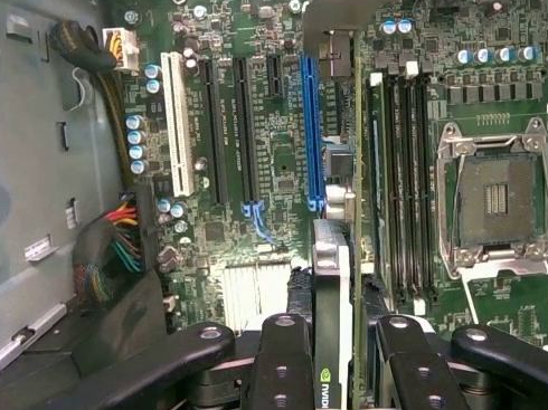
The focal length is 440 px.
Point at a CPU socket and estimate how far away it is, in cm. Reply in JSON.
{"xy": [495, 206], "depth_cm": 28.4}
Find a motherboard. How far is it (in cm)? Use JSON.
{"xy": [475, 66], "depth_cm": 27.6}
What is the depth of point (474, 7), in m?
0.273
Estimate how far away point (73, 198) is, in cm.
22.1
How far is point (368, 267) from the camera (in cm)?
28.4
